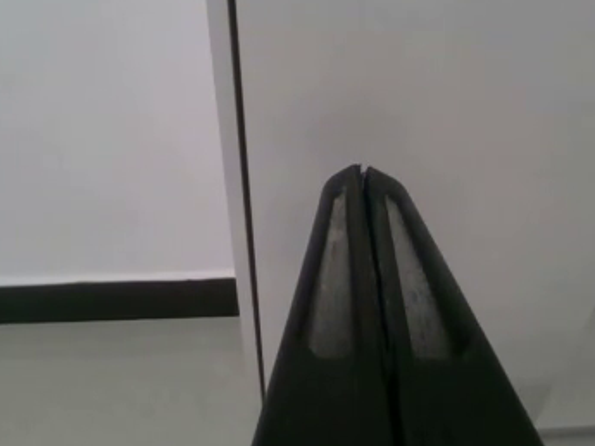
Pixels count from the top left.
What is the distance between the camera and point x=461, y=126?
Answer:
approx. 31.6 cm
What is the distance between the camera and point x=321, y=162?
Answer:
approx. 32.5 cm
What is the distance between the camera and point x=16, y=43?
Answer:
approx. 59.3 cm
